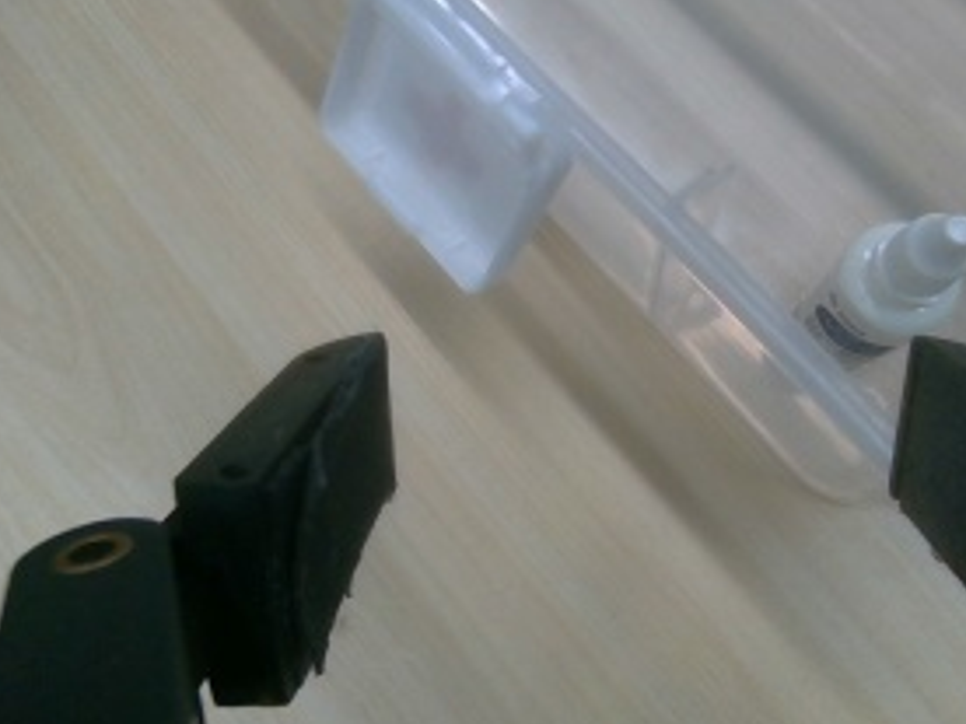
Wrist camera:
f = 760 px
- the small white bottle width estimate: 1.1 inches
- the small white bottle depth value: 7.0 inches
